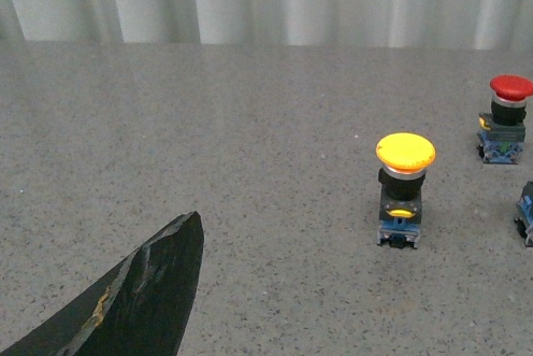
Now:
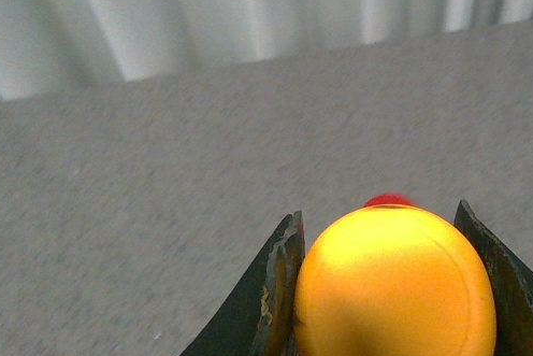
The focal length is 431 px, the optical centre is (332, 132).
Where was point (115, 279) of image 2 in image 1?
[298, 130]
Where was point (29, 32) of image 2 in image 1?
[237, 7]
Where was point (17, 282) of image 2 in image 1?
[233, 123]
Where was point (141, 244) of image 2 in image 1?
[315, 119]
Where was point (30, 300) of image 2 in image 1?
[242, 131]
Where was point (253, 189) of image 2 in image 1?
[394, 106]
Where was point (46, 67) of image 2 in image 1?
[239, 35]
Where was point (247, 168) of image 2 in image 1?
[389, 97]
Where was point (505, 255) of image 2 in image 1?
on the gripper
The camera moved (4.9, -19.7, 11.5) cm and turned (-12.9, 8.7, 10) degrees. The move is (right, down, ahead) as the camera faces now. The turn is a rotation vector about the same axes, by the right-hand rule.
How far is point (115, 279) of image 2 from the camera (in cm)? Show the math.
Match in image 1: (298, 130)
Lens distortion: small
Corrected for the turn = (298, 130) rotated by (12.9, -8.7, -10) degrees = (221, 43)
Shift in y = 43 − 279 = -236 px
Pixels from centre = 43 − 132 = -89 px
Depth = (focal length × move down − pixels from centre × move ahead) ÷ shift = (431 × (-19.7) − (-89) × 11.5) ÷ (-236) = (-8490.7 − (-1023.5)) ÷ (-236) = -7467.2 ÷ (-236) = 31.6 cm
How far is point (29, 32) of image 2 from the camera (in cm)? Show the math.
Match in image 1: (237, 7)
Lens distortion: small
Corrected for the turn = (237, 7) rotated by (12.9, -8.7, -10) degrees = (119, -89)
Shift in y = -89 − 32 = -121 px
Pixels from centre = -89 − 132 = -221 px
Depth = (focal length × move down − pixels from centre × move ahead) ÷ shift = (431 × (-19.7) − (-221) × 11.5) ÷ (-121) = (-8490.7 − (-2541.5)) ÷ (-121) = -5949.2 ÷ (-121) = 49.2 cm
